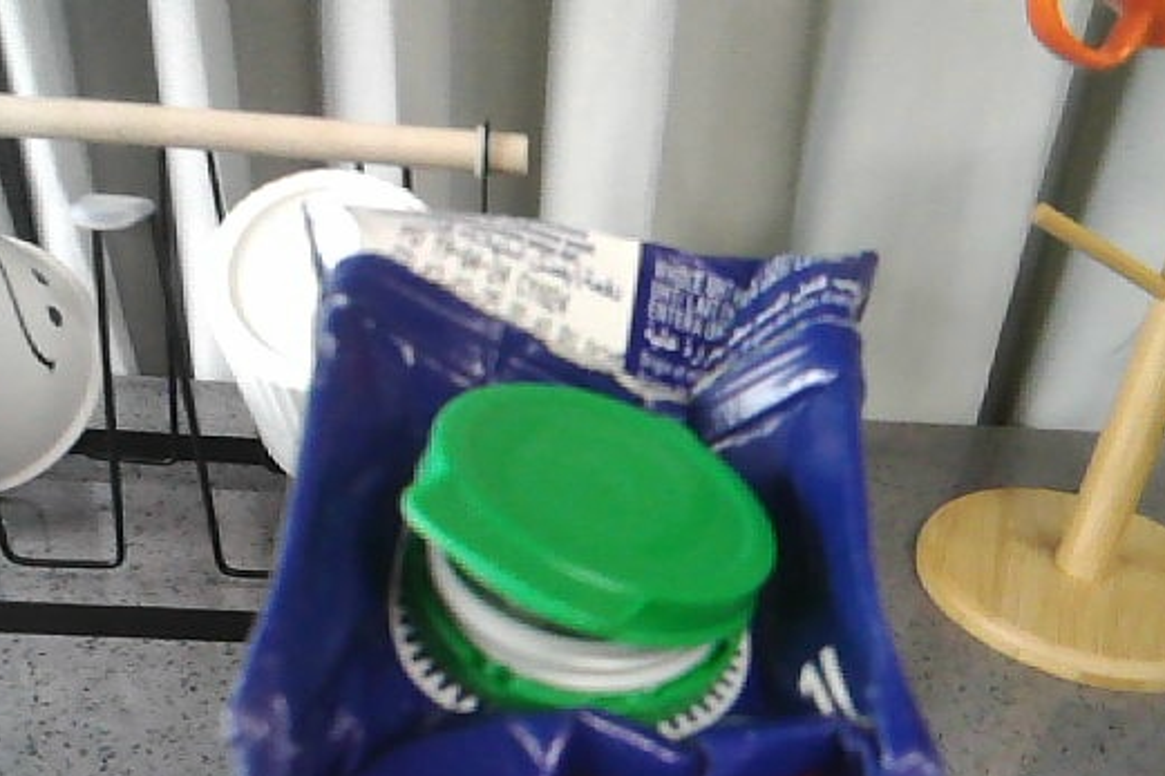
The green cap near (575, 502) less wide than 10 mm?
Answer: No.
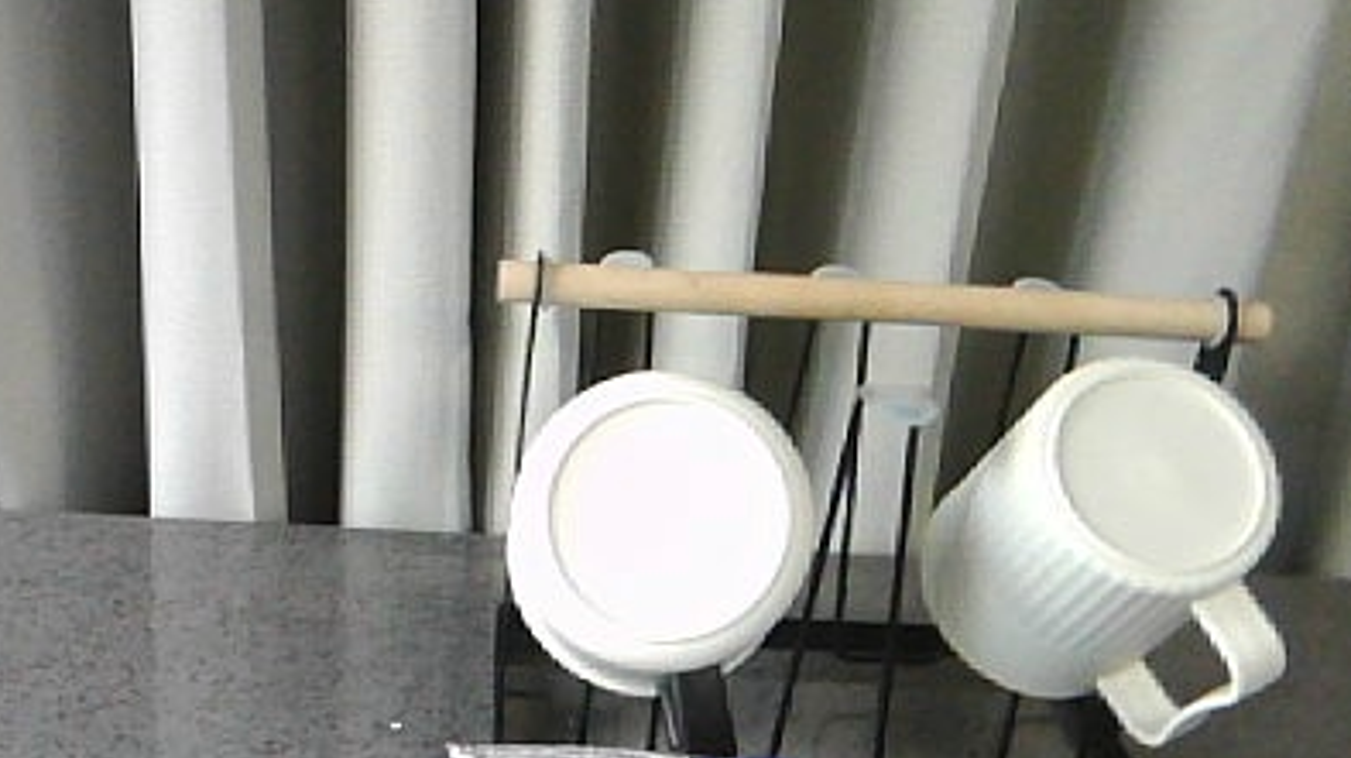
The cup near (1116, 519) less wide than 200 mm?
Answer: Yes.
